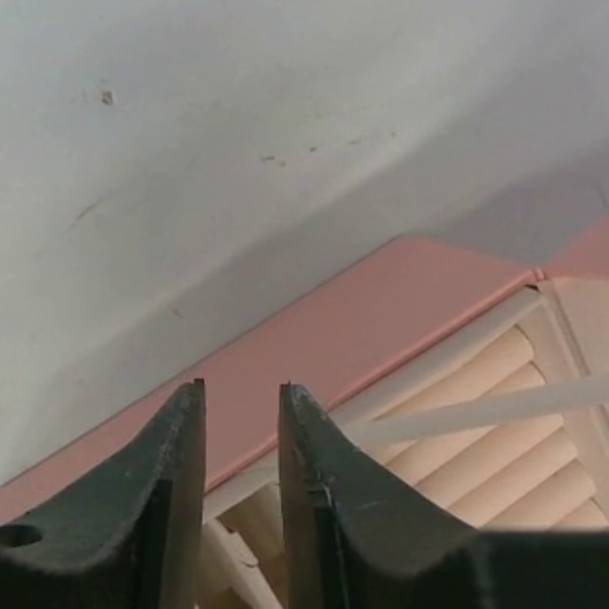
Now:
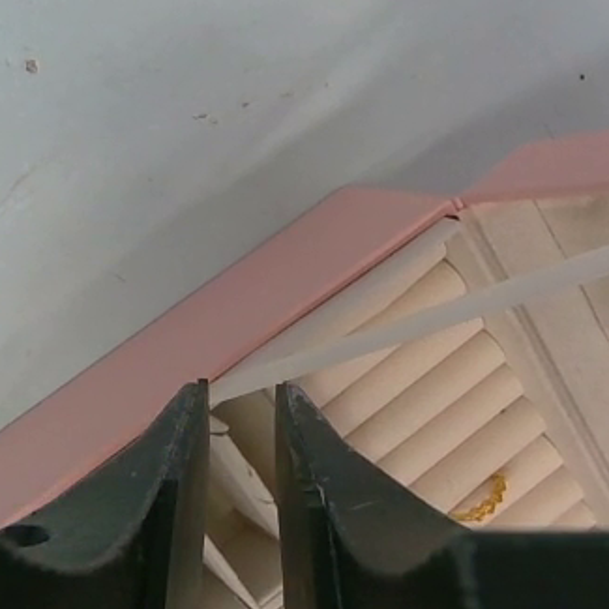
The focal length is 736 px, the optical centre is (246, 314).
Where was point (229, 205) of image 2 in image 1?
[290, 247]
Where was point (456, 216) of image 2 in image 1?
[536, 287]
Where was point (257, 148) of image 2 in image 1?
[322, 193]
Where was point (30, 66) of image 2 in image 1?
[107, 98]
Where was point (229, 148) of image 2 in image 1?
[294, 191]
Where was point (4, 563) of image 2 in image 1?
on the gripper
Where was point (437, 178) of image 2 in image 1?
[491, 232]
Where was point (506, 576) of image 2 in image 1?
on the gripper
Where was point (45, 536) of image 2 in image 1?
on the gripper
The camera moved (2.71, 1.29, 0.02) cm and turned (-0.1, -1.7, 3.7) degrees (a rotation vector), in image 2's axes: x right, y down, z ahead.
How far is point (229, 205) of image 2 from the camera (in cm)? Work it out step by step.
Match in image 1: (290, 247)
Lens distortion: small
With the camera's turn undone = (290, 247) rotated by (0.1, 1.7, -3.7) degrees = (307, 242)
Disparity in x = 307 - 229 = 78 px
Pixels from centre = 307 - 246 = 61 px
Depth = (focal length * move right - pixels from centre * move ahead) / disparity = (736 * 2.71 - 61 * 0.02) / 78 = (1994.56 - 1.22) / 78 = 1993.34 / 78 = 25.6 cm
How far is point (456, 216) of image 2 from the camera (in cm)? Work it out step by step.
Match in image 1: (536, 287)
Lens distortion: small
With the camera's turn undone = (536, 287) rotated by (0.1, 1.7, -3.7) degrees = (559, 266)
Disparity in x = 559 - 456 = 103 px
Pixels from centre = 559 - 246 = 313 px
Depth = (focal length * move right - pixels from centre * move ahead) / disparity = (736 * 2.71 - 313 * 0.02) / 103 = (1994.56 - 6.26) / 103 = 1988.3 / 103 = 19.3 cm
